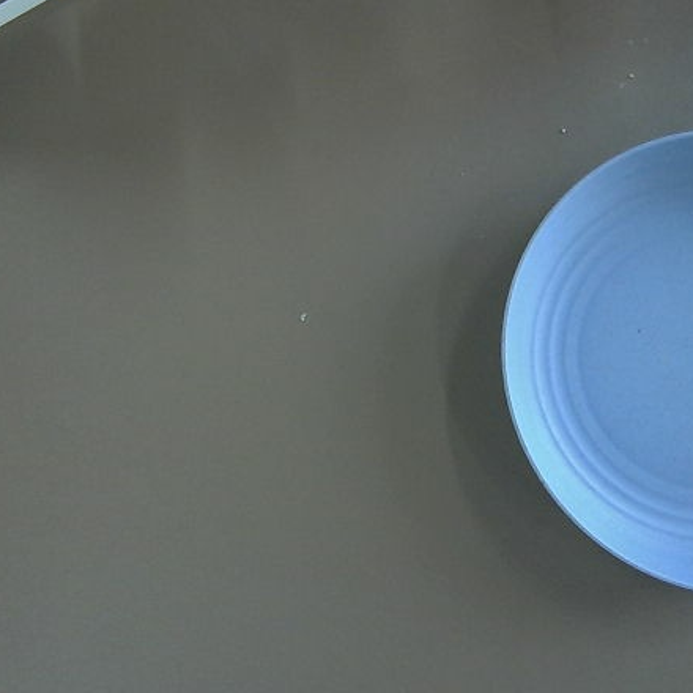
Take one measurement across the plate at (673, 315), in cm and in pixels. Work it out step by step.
Actual size ≈ 21.6 cm
Edge pixels: (670, 137), (670, 581)
Size in the image = 581 − 137 = 444 px
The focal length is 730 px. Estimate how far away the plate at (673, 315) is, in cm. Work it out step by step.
Depth = focal length × actual size / size in the image = 730 × 21.6 / 444 = 35.5 cm
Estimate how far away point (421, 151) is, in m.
0.394
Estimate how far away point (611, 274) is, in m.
0.379
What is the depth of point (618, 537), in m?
0.352
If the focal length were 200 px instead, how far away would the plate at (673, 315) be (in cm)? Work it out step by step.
Depth = focal length × actual size / size in the image = 200 × 21.6 / 444 = 9.7 cm
